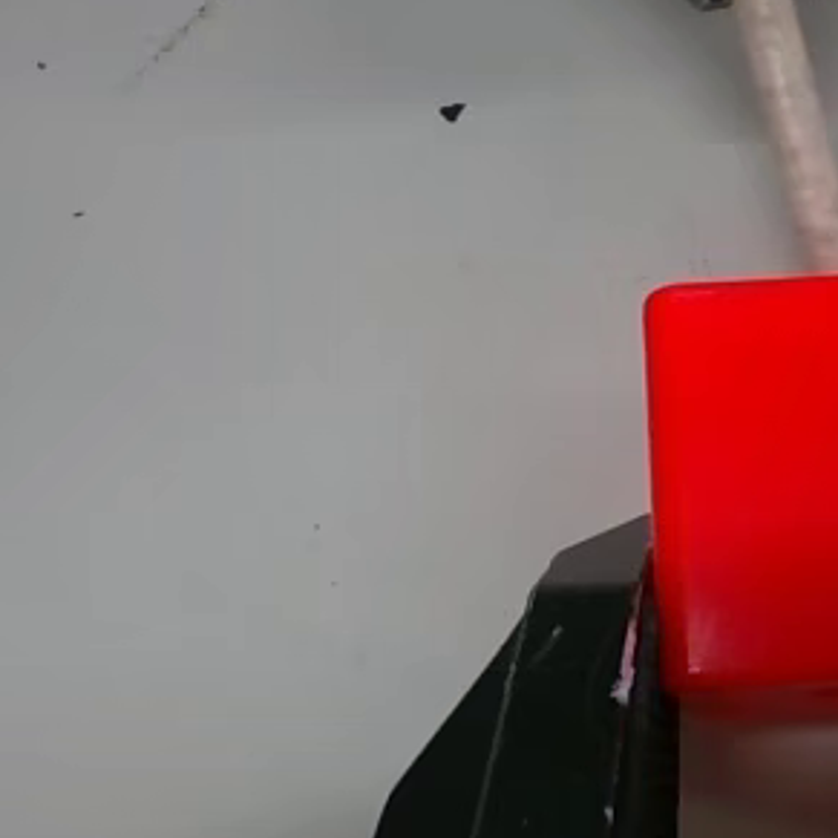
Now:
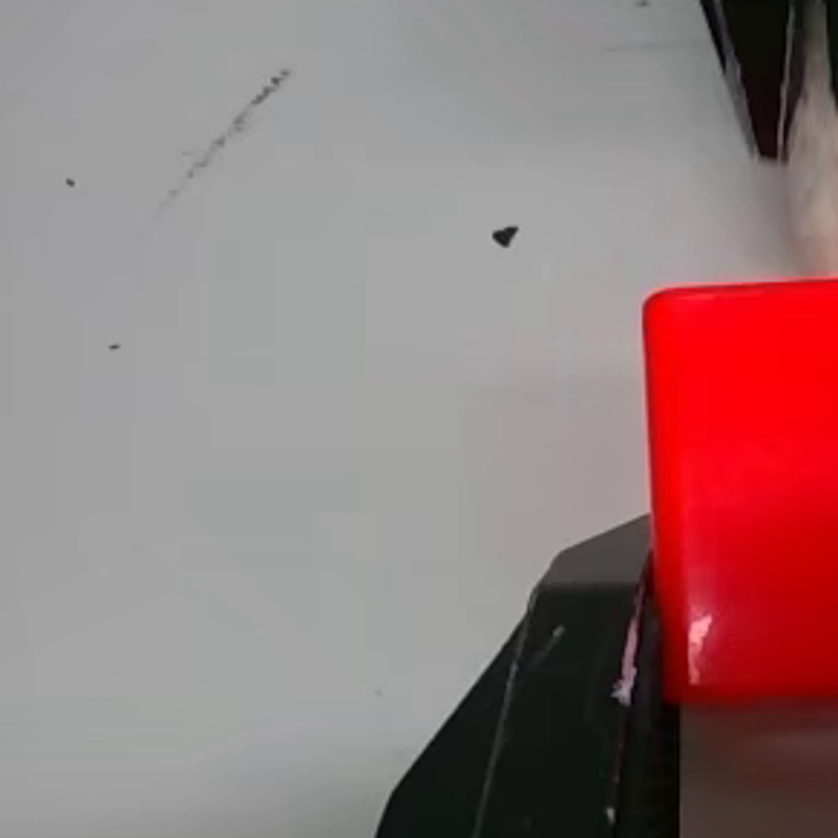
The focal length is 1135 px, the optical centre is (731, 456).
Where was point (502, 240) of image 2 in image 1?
[449, 115]
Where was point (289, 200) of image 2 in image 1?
[248, 81]
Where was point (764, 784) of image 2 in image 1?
moved
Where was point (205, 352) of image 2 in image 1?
[163, 219]
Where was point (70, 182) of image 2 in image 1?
[41, 66]
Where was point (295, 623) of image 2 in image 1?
[238, 463]
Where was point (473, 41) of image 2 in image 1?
out of view
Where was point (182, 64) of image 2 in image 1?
out of view
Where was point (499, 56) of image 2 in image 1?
out of view
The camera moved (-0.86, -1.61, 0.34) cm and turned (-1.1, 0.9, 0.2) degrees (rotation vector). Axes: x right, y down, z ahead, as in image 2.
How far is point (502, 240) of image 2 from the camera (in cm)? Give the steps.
Same point in image 1: (449, 115)
Lens distortion: small
Without the rotation = (449, 115) rotated by (1.1, -0.9, -0.2) degrees = (427, 91)
Disparity in y = 91 − 240 = -149 px
Pixels from centre = 91 − 456 = -365 px
Depth = (focal length × move down − pixels from centre × move ahead) / disparity = (1135 × (-1.61) − (-365) × 0.34) / (-149) = (-1827.35 − (-124.1)) / (-149) = -1703.25 / (-149) = 11.4 cm
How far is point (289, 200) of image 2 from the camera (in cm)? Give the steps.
Same point in image 1: (248, 81)
Lens distortion: small
Without the rotation = (248, 81) rotated by (1.1, -0.9, -0.2) degrees = (222, 56)
Disparity in y = 56 − 200 = -144 px
Pixels from centre = 56 − 456 = -400 px
Depth = (focal length × move down − pixels from centre × move ahead) / disparity = (1135 × (-1.61) − (-400) × 0.34) / (-144) = (-1827.35 − (-136)) / (-144) = -1691.35 / (-144) = 11.7 cm
